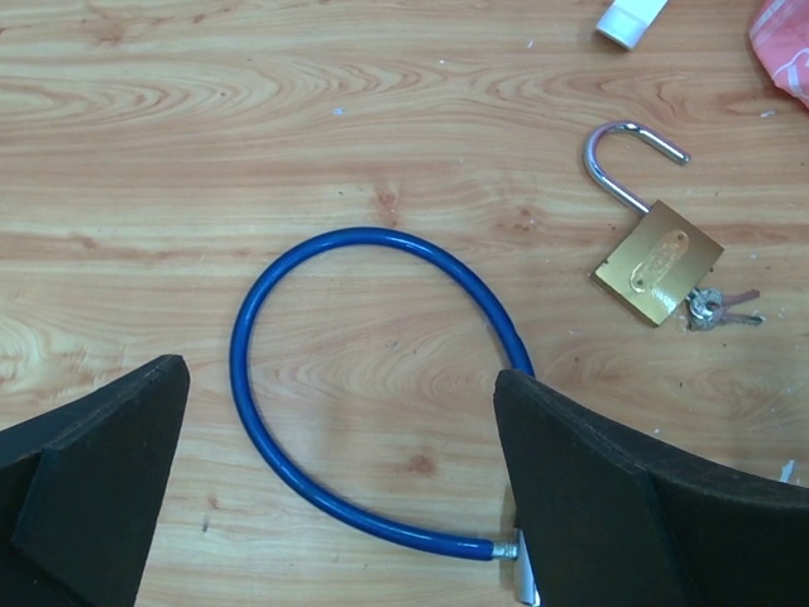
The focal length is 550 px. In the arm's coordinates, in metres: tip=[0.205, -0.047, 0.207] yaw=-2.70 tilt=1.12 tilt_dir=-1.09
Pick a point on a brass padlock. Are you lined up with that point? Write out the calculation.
Brass padlock: pixel (657, 264)
Going straight down, the gripper lands at: (365, 417)
Error right in the picture ~ 0.179 m
Error up in the picture ~ 0.093 m
Picture right, in the arm's axes = (cos(yaw), sin(yaw)) = (cos(-2.70), sin(-2.70)) = (-0.904, -0.427)
Picture up, in the arm's axes = (-sin(yaw), cos(yaw)) = (0.427, -0.904)
Move = error right * picture right + error up * picture up = 0.179 * (-0.904, -0.427) + 0.093 * (0.427, -0.904) = (-0.122, -0.161) m
Target = tip + move = (0.205, -0.047) + (-0.122, -0.161) = (0.083, -0.208) m
Length of the move = sqrt((-0.122)**2 + (-0.161)**2) = 0.202 m
Lined up (within 0.02 m)? 0.202 >= 0.02, so no
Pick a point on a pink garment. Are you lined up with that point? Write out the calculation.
Pink garment: pixel (807, 32)
Going straight down, the gripper lands at: (365, 417)
Error right in the picture ~ 0.274 m
Error up in the picture ~ 0.236 m
Picture right, in the arm's axes = (cos(yaw), sin(yaw)) = (cos(-2.70), sin(-2.70)) = (-0.904, -0.427)
Picture up, in the arm's axes = (-sin(yaw), cos(yaw)) = (0.427, -0.904)
Move = error right * picture right + error up * picture up = 0.274 * (-0.904, -0.427) + 0.236 * (0.427, -0.904) = (-0.147, -0.330) m
Target = tip + move = (0.205, -0.047) + (-0.147, -0.330) = (0.058, -0.377) m
Length of the move = sqrt((-0.147)**2 + (-0.330)**2) = 0.361 m
Lined up (within 0.02 m)? 0.361 >= 0.02, so no
